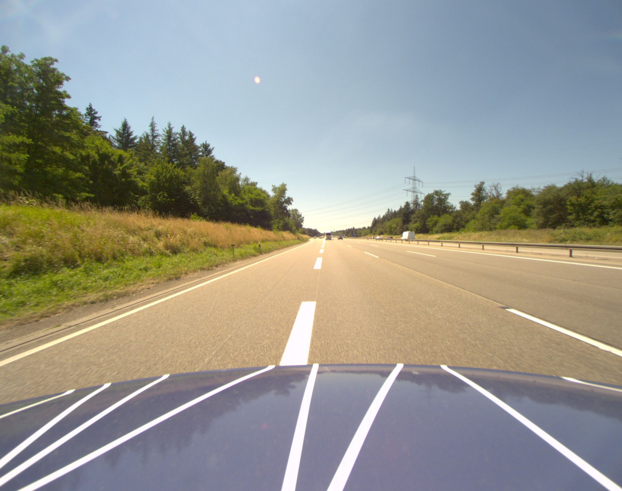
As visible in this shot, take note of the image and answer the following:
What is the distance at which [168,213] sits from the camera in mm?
37739

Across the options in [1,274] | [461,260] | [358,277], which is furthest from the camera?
[461,260]

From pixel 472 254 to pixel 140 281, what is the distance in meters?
19.0

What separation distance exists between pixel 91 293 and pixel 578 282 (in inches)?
552

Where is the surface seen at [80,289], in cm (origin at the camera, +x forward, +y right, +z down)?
(672, -608, 116)

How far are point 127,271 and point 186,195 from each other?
33.4m

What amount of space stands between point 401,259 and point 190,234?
13119 mm

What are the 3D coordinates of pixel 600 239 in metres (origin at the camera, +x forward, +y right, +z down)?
(31.92, 38.00, -0.77)

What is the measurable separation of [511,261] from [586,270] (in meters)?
3.50

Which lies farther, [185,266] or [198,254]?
[198,254]

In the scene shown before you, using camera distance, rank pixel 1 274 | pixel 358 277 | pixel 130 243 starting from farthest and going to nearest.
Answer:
pixel 130 243 > pixel 358 277 > pixel 1 274

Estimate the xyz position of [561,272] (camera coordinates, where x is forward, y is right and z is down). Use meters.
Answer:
(9.15, 9.36, 1.00)

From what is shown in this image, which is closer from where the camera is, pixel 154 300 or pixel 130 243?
pixel 154 300

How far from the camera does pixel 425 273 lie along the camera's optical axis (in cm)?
1003

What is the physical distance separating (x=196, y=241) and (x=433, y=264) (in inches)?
520

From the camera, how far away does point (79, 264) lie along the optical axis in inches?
315

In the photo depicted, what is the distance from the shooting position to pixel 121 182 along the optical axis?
29.0 m

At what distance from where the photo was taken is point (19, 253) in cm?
680

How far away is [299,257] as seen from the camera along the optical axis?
19.6m

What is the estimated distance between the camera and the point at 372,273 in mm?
10424

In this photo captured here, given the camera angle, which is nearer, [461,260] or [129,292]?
[129,292]

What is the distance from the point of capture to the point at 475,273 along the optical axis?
9721 mm

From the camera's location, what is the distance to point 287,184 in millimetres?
76286
